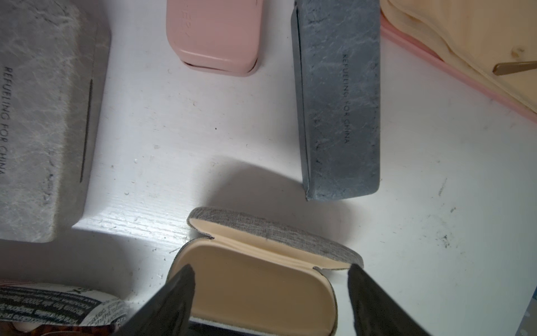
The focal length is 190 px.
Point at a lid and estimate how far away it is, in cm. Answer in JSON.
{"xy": [299, 239], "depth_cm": 14.8}
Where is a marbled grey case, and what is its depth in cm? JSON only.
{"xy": [54, 43], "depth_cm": 12.0}
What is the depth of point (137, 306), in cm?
18.9
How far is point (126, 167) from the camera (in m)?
0.167
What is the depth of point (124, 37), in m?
0.152
